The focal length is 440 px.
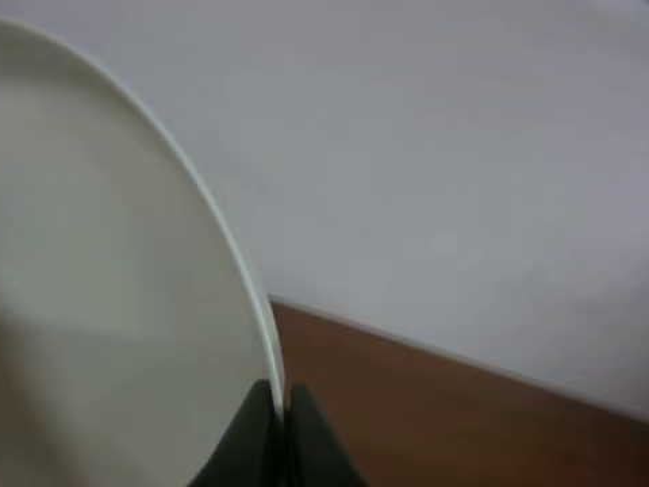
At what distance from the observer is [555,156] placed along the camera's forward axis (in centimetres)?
42.0

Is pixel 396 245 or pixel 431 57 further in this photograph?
pixel 396 245

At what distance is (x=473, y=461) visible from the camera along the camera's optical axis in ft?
1.535

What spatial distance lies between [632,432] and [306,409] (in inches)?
30.86

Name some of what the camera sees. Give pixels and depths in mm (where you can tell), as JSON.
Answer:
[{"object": "white plate", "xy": [54, 271]}, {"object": "pale wall", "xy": [460, 163], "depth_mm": 413}]

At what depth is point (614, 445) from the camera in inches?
24.60

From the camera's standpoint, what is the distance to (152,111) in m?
0.351

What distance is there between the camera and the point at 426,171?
0.414 meters

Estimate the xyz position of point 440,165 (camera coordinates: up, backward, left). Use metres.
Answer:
(0.071, -0.412, -0.104)

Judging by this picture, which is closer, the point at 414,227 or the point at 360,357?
the point at 414,227

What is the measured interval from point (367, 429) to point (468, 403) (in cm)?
17.0

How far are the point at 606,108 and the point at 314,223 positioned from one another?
27.1 cm

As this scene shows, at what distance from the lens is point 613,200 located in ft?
1.502

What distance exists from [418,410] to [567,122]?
31.7 centimetres

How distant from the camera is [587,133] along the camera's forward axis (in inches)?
16.15

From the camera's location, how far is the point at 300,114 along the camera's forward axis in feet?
1.208

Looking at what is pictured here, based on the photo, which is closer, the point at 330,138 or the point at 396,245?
the point at 330,138

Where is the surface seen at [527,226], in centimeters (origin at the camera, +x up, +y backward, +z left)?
(1.7, -46.6, -20.4)
